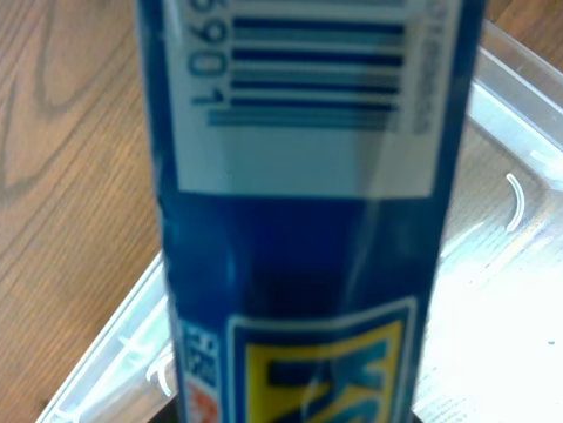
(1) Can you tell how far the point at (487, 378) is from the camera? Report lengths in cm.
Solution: The point at (487, 378) sits about 21.8 centimetres away.
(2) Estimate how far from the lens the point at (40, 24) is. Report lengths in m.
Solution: It's roughly 0.294 metres from the lens.
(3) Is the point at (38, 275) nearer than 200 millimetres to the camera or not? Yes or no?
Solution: No
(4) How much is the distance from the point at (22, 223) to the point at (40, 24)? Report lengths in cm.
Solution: Roughly 16.2 centimetres.
